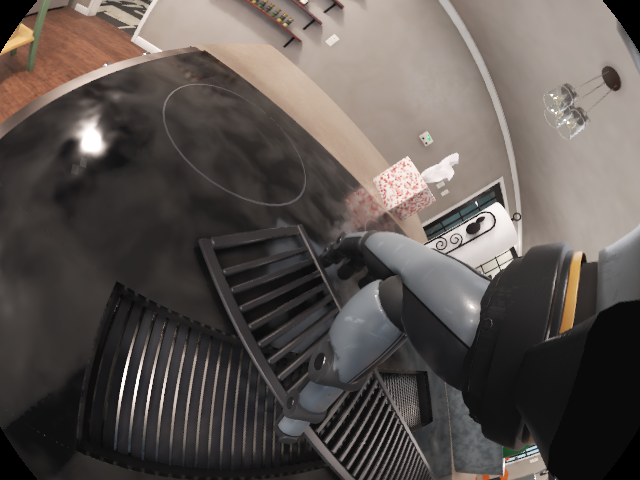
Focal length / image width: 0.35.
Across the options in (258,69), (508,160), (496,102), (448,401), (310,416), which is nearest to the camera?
(310,416)

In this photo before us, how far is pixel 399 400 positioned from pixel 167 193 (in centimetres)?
35.1

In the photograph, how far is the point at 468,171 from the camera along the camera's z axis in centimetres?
242.3

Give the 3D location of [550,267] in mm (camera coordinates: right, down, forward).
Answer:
(53, 6, 32)

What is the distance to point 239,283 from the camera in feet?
0.461

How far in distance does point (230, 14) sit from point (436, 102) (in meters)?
2.229

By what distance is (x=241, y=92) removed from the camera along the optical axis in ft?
0.889

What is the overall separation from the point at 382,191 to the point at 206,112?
0.506 meters

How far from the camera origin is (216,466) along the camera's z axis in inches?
2.93

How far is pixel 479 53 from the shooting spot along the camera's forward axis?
1.257m

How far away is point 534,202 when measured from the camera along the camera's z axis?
209.4 cm

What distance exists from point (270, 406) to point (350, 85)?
2334 mm

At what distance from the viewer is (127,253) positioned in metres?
0.089

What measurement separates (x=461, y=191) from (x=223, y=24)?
348.8cm

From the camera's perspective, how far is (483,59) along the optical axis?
128.7 centimetres

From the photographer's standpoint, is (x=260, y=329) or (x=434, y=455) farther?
(x=434, y=455)

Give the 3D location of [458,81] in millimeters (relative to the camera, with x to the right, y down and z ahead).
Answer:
(1444, -1652, 1595)

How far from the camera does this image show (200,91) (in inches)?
7.77

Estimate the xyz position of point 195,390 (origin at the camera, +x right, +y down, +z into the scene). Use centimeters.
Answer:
(-7.5, 9.1, 9.9)

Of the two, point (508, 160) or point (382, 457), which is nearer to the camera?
point (382, 457)

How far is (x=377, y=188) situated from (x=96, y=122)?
0.622 m

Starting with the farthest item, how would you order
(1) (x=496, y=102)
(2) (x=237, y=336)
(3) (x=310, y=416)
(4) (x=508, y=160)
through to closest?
1. (4) (x=508, y=160)
2. (1) (x=496, y=102)
3. (2) (x=237, y=336)
4. (3) (x=310, y=416)
